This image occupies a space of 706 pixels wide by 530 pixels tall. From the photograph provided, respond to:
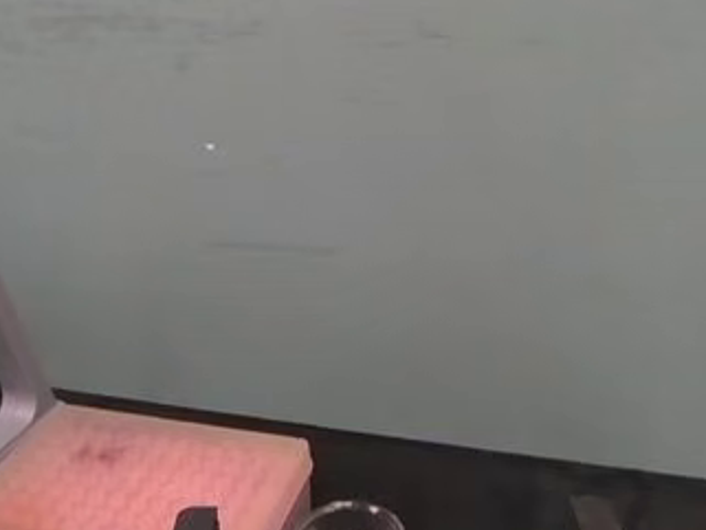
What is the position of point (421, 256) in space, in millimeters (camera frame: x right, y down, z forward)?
(54, -7, 697)

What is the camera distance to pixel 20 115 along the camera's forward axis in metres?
0.74

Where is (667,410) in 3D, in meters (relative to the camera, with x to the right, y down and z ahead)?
(0.249, 0.115, 0.694)

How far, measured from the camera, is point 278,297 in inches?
29.55

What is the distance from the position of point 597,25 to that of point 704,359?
0.885 feet

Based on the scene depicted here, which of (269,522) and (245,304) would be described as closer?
(269,522)

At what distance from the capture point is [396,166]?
2.200 ft

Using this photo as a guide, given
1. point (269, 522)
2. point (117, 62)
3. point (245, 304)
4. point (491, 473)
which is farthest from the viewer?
point (245, 304)

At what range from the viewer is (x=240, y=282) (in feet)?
2.47

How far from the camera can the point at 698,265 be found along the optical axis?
2.096 ft

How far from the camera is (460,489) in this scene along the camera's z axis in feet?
1.30

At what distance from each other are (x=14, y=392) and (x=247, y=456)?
0.533 ft

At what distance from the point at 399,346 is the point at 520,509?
36.0cm

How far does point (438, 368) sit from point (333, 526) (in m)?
0.42

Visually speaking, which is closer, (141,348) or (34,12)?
(34,12)

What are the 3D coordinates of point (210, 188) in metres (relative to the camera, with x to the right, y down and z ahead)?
(-0.120, -0.065, 0.723)

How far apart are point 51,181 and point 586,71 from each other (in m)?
0.46

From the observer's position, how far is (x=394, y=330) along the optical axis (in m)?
0.73

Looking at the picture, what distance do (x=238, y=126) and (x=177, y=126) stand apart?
55mm

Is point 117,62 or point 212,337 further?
point 212,337

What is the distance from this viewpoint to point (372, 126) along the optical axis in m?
0.66

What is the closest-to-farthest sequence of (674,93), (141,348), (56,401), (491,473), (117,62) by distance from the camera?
(491,473), (56,401), (674,93), (117,62), (141,348)

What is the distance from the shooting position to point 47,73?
0.72 metres
